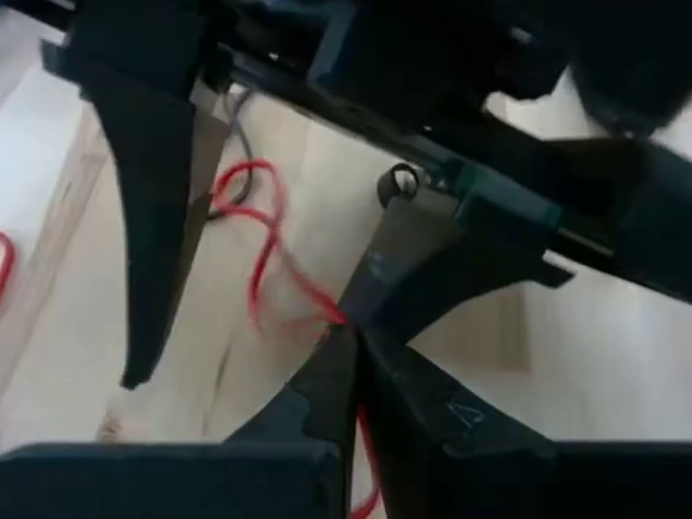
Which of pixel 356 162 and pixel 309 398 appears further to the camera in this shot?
pixel 356 162

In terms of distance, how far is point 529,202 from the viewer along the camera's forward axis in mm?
108

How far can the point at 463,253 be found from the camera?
0.10 m

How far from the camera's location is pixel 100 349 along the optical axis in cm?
14.2

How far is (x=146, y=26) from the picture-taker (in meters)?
0.08

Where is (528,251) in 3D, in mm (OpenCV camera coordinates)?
(38, -2, 101)

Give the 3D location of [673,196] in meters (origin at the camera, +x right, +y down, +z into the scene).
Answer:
(0.064, -0.012, 0.094)

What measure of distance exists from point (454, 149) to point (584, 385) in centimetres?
9.8

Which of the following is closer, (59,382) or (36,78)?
(59,382)

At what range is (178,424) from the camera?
134 mm

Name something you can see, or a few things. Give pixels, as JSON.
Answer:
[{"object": "red rubber band", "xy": [336, 313]}]

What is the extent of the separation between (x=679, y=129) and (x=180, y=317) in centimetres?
23.8

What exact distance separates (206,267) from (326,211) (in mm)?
50

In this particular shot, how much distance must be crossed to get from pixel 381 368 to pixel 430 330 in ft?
0.26

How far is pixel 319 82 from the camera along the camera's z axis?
0.273 ft

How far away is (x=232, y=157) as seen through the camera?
0.19 m

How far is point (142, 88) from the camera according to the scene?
8.2 centimetres

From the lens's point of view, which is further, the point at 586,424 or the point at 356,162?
the point at 356,162
